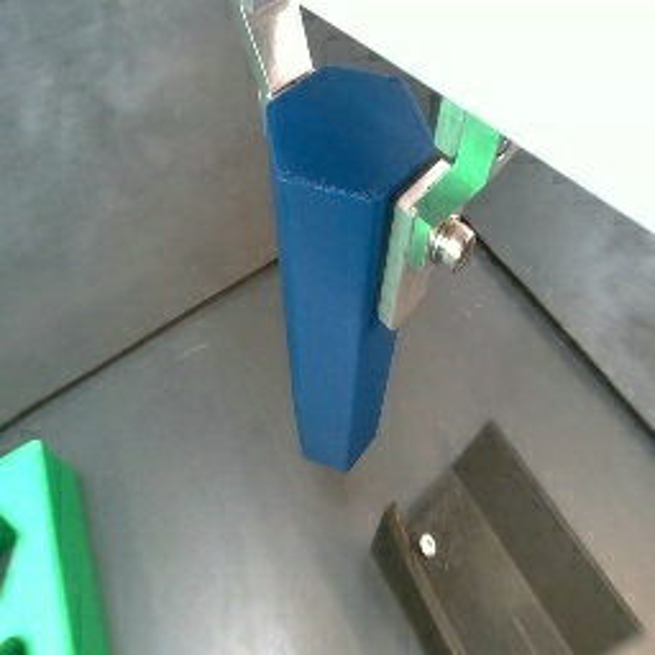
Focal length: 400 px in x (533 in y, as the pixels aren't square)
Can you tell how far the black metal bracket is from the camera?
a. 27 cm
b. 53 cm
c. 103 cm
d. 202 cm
a

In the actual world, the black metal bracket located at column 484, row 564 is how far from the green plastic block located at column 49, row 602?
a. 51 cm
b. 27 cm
b

